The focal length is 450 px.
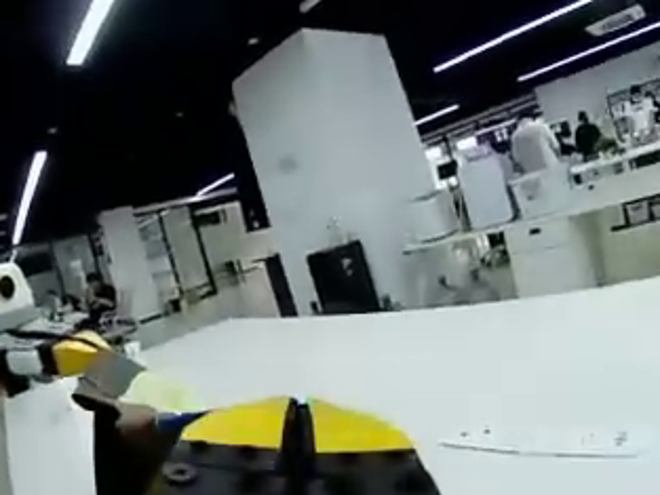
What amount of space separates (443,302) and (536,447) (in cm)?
272.0

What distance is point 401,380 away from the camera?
86.2 centimetres

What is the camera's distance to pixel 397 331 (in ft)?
3.956

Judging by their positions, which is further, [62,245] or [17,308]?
[62,245]

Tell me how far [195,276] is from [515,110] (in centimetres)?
459.8

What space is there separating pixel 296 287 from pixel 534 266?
6.237ft

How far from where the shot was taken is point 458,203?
8.963 ft

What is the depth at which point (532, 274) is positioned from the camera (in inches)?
90.06

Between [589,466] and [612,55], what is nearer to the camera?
[589,466]

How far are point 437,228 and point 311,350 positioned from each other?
1695 millimetres

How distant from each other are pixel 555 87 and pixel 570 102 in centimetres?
29.6

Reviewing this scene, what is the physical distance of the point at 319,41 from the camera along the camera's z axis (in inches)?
122.28

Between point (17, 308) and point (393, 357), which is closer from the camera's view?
point (17, 308)

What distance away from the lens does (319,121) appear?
3136 millimetres

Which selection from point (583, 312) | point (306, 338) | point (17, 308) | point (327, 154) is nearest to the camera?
point (17, 308)

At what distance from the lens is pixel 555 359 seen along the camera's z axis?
0.704 metres

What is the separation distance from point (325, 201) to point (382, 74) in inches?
48.42

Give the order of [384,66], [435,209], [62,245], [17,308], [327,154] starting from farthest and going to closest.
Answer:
[62,245] > [384,66] > [327,154] > [435,209] > [17,308]

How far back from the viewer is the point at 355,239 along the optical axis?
10.215ft

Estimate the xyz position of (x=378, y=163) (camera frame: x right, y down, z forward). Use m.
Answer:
(0.371, -0.630, 3.311)

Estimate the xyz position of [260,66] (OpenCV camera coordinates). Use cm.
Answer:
(-56.0, -148.3, 340.6)

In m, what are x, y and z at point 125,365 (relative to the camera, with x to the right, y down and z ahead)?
(-0.156, 0.096, 0.313)

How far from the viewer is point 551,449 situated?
470 mm
